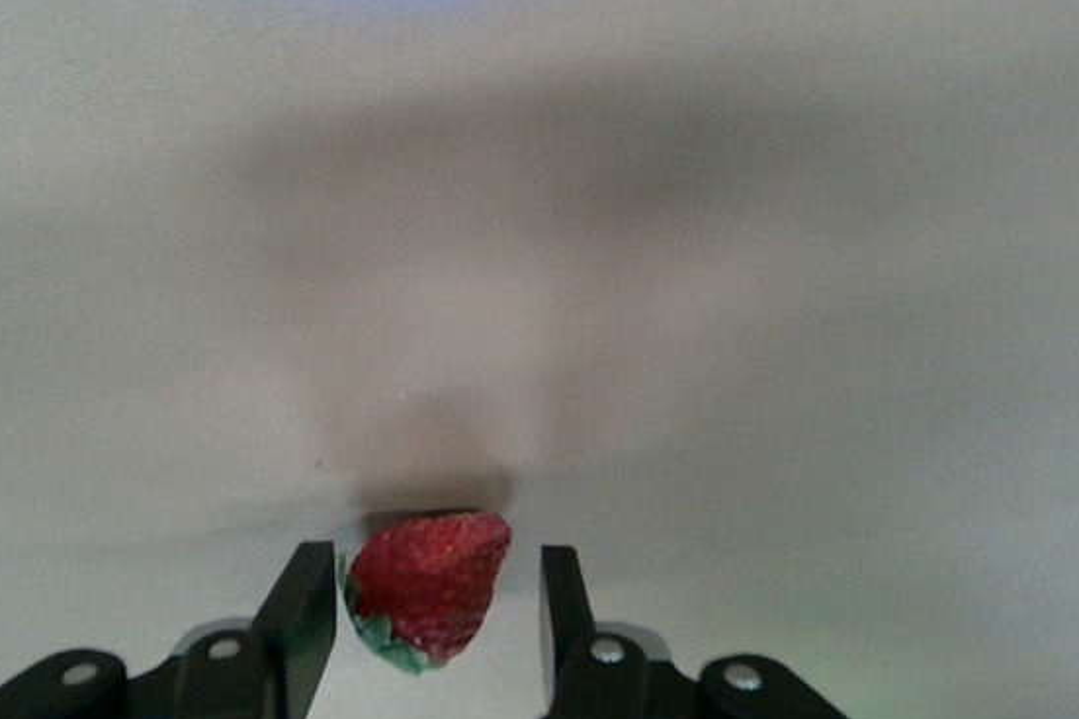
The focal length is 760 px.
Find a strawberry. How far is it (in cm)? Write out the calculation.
Position in the image: (419, 581)
Endpoints: (366, 643), (496, 513)
Apparent span = sqrt((496 - 366)**2 + (643 - 513)**2) = 184 px
Actual span ~ 3.7 cm
Depth = focal length * actual span / apparent span = 760 * 3.7 / 184 = 15.3 cm
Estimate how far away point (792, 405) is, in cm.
16.0
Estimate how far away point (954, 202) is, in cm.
14.3
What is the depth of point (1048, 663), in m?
0.20
